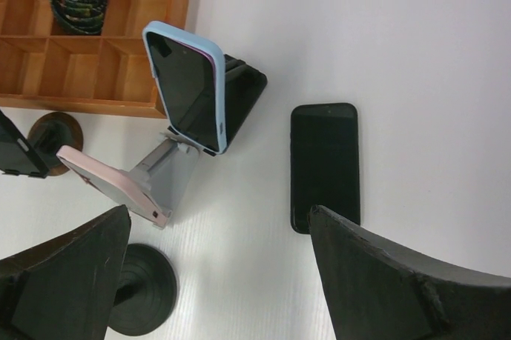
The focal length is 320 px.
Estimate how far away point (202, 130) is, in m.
0.345
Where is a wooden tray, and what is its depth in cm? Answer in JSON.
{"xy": [62, 72], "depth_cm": 45.8}
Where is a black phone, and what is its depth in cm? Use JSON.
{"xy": [324, 123], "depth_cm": 37.0}
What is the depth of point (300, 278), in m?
0.366
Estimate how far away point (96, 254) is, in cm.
11.0
